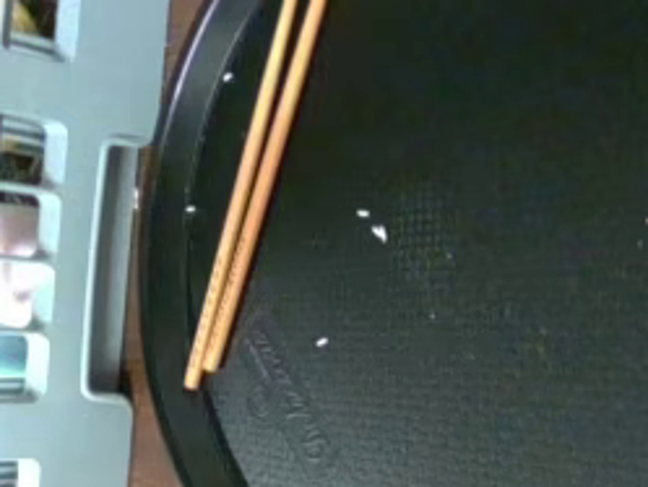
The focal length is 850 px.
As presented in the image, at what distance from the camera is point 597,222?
0.988 feet

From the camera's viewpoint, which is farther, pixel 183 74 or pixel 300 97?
pixel 183 74

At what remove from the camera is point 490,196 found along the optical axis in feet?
1.09

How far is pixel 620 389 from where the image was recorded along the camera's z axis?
0.944 ft

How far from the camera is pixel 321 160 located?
400 millimetres

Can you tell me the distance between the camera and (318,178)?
1.309 ft

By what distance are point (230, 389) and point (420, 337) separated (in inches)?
4.94

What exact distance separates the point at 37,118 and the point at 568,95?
0.28m

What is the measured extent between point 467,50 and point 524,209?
7.1 centimetres

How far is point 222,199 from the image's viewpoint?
449 mm

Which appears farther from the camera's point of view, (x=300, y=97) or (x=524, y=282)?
(x=300, y=97)

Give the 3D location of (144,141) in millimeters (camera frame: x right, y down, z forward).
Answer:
(-108, -60, 500)

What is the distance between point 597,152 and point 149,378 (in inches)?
10.24

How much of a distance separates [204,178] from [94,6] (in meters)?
0.12

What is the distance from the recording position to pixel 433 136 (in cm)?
35.6

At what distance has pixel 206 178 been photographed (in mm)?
460

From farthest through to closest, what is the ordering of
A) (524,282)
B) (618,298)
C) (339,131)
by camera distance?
(339,131) > (524,282) > (618,298)

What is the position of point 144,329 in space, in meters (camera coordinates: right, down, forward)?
(-0.100, 0.048, 0.460)

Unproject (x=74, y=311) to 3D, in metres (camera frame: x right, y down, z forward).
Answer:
(-0.143, 0.039, 0.470)

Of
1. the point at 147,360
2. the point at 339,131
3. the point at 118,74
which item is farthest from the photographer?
the point at 118,74

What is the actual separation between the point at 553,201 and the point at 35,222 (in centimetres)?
28.8

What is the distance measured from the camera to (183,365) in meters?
0.45

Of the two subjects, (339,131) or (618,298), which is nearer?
(618,298)
